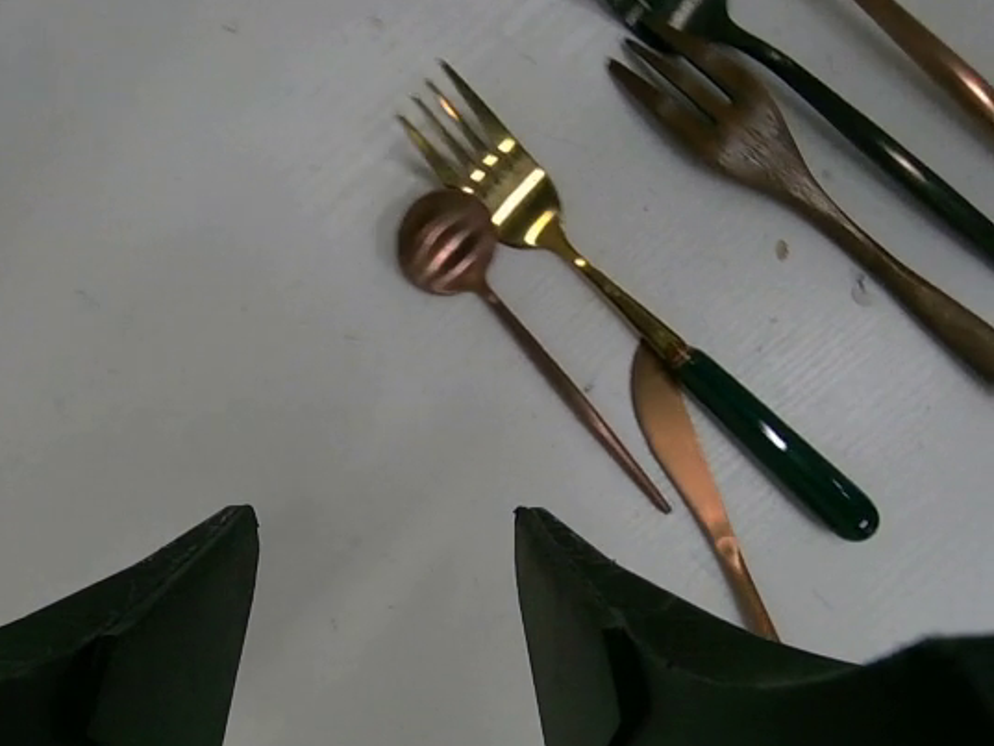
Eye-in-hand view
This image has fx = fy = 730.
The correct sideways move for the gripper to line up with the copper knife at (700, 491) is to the right.
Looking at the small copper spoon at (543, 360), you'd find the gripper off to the left in this shot.
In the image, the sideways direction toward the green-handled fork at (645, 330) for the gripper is right.
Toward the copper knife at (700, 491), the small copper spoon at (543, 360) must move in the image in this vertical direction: down.
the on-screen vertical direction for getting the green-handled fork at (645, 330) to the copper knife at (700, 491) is down
